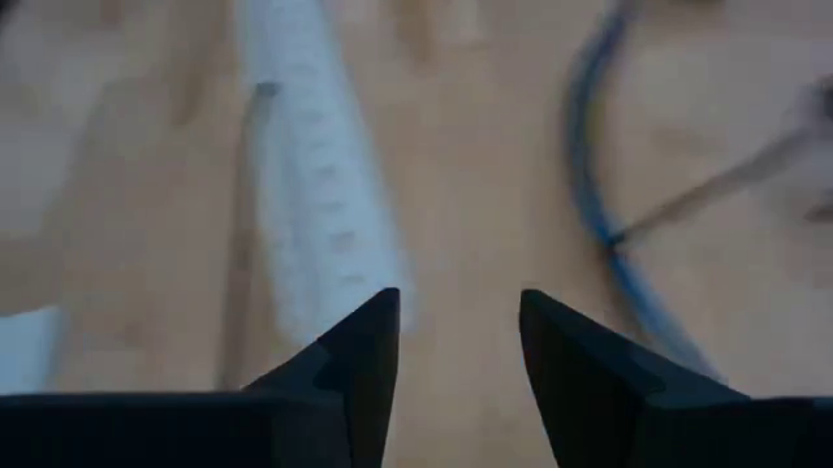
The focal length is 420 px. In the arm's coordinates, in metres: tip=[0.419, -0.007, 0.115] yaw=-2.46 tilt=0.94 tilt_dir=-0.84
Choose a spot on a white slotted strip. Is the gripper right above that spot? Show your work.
White slotted strip: pixel (328, 228)
Going straight down, the gripper lands at: (456, 401)
Error right in the picture ≈ -0.073 m
Error up in the picture ≈ 0.099 m
Picture right, in the arm's axes = (cos(yaw), sin(yaw)) = (cos(-2.46), sin(-2.46)) = (-0.777, -0.630)
Picture up, in the arm's axes = (-sin(yaw), cos(yaw)) = (0.630, -0.777)
Move = error right · picture right + error up · picture up = -0.073 · (-0.777, -0.630) + 0.099 · (0.630, -0.777) = (0.119, -0.031) m
Goal = tip + move = (0.419, -0.007) + (0.119, -0.031) = (0.538, -0.038) m
Length of the move = √(0.119² + (-0.031)²) = 0.123 m
Lined up (within 0.02 m)? 0.123 ≥ 0.02, so no
